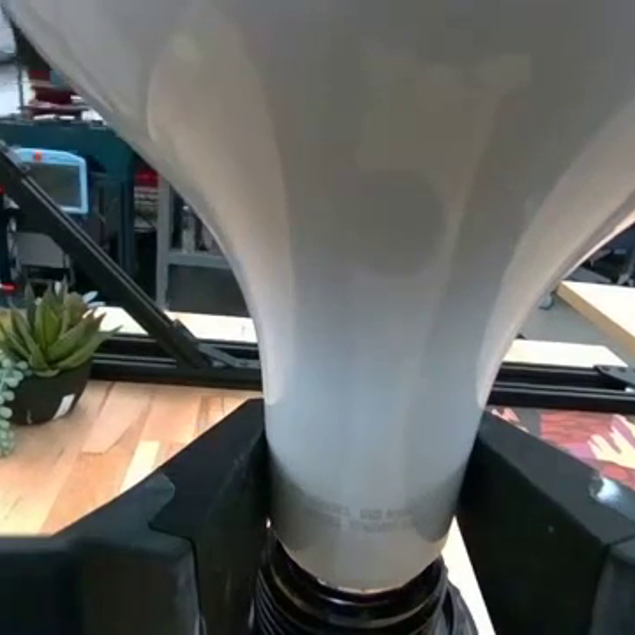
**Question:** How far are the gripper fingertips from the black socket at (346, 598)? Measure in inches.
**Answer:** Approximately 1.3 inches.

